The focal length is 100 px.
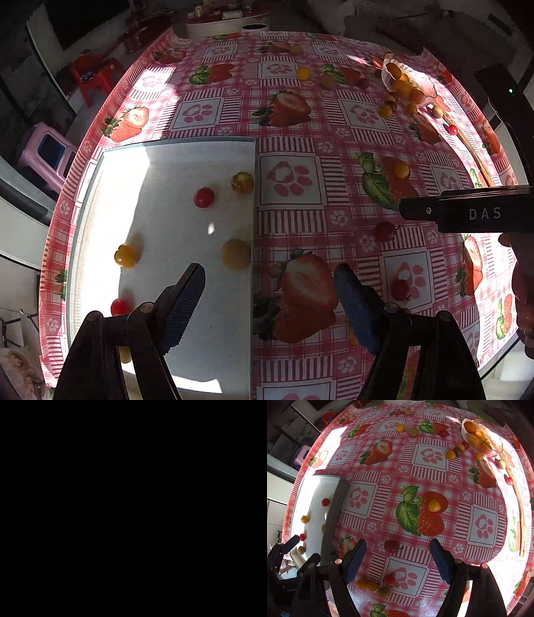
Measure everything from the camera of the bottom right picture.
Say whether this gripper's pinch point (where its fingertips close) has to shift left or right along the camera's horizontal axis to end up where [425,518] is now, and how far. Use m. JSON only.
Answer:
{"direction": "right", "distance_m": 0.044}

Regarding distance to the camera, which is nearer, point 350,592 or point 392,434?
point 350,592

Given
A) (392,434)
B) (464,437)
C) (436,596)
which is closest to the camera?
(436,596)

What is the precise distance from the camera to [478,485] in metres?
0.15

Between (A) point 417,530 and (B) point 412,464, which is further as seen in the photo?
(B) point 412,464

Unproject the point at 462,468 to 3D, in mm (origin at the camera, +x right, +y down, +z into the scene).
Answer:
(132, -93, 163)

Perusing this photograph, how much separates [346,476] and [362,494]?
7.8cm

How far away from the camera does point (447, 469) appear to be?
16.8cm

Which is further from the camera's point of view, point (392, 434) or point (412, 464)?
point (392, 434)

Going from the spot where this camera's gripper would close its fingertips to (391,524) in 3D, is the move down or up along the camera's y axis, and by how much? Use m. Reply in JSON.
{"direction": "up", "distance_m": 0.019}

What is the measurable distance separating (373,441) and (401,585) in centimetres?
33.4

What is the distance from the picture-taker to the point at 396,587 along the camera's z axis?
15.0cm

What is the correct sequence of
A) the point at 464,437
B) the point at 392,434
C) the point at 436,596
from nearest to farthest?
the point at 436,596 < the point at 464,437 < the point at 392,434

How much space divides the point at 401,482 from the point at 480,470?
17.6 centimetres

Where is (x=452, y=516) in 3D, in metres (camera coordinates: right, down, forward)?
(0.091, 0.004, 0.153)

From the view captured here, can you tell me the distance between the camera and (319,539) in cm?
19.5

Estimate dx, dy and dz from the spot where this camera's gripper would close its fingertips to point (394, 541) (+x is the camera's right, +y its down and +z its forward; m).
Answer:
(-0.006, 0.005, 0.023)

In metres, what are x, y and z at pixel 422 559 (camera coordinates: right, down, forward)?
(0.040, 0.073, 0.151)

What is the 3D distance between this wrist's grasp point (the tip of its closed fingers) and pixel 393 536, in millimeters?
38

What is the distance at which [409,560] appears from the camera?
155mm

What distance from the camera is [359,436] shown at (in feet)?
0.78

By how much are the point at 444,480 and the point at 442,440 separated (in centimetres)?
11.9

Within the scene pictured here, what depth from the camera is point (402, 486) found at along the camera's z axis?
179mm

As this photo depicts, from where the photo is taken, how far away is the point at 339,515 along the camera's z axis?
0.20 meters

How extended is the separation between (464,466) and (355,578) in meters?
0.32

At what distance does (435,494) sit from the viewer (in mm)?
165

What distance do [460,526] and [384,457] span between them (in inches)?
7.98
